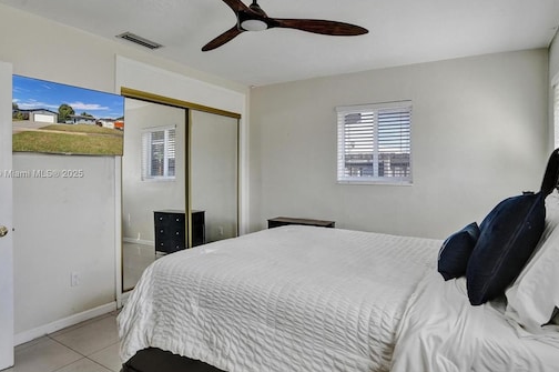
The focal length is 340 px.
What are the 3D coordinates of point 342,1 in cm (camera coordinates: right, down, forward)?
(46, -136, 242)

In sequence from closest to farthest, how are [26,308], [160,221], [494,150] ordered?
[26,308], [494,150], [160,221]

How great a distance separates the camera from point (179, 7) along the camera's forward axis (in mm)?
2589

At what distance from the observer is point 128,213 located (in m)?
3.60

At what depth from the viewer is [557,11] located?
8.08ft

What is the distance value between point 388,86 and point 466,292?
314cm

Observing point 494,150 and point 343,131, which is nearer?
point 494,150

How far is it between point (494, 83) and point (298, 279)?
10.5ft

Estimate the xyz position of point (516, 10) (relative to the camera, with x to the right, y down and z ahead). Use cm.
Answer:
(184, -136, 248)

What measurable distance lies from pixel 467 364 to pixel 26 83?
10.9ft

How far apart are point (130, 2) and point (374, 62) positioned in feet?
8.35

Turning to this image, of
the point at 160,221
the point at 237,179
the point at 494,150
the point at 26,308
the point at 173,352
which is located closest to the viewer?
the point at 173,352

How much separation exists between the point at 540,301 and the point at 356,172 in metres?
3.29

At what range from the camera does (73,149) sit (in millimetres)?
3013

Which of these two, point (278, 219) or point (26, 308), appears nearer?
point (26, 308)

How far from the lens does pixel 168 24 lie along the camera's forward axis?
290cm

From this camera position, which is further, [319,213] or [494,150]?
[319,213]

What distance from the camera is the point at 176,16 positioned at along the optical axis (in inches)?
108

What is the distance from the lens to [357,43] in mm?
3247

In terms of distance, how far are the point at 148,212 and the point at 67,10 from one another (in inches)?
81.4

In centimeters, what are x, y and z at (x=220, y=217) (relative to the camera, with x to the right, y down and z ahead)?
(-82, 43, 480)

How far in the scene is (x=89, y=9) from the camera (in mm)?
2647

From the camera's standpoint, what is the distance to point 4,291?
8.07 feet
